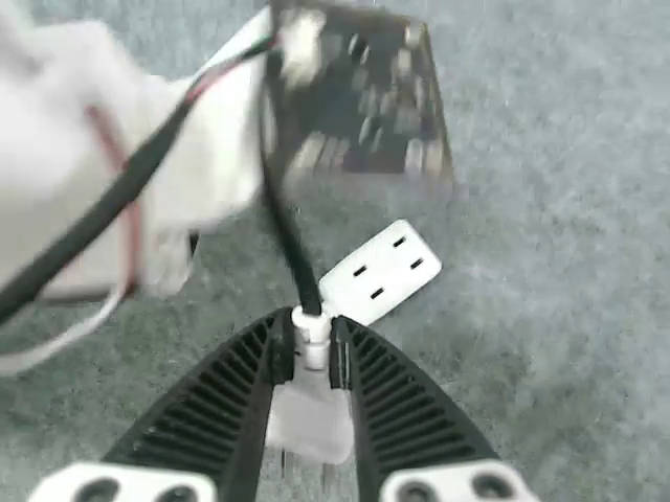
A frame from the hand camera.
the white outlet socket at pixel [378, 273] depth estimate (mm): 209
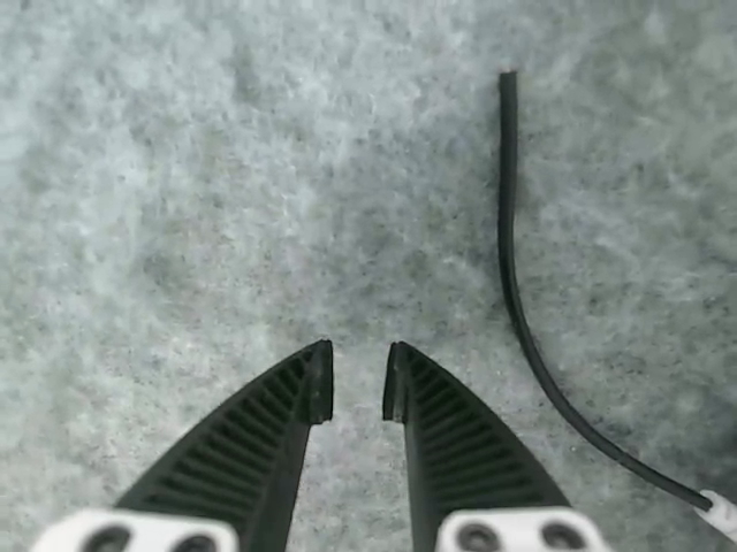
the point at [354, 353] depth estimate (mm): 138
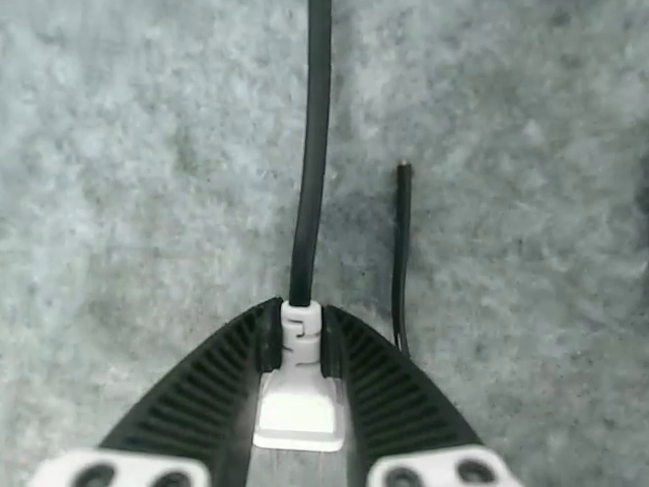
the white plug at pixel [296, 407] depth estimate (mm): 126
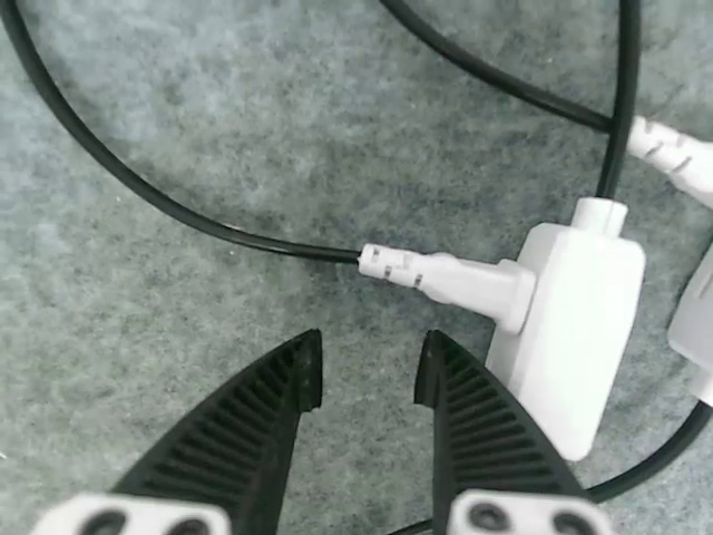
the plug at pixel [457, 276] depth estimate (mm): 116
